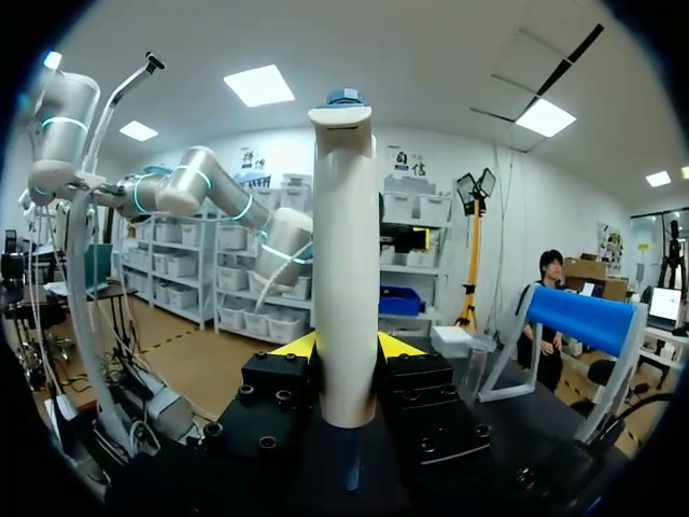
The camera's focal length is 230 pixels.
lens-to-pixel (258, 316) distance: 7 feet
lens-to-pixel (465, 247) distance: 8 feet
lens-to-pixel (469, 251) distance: 8 feet
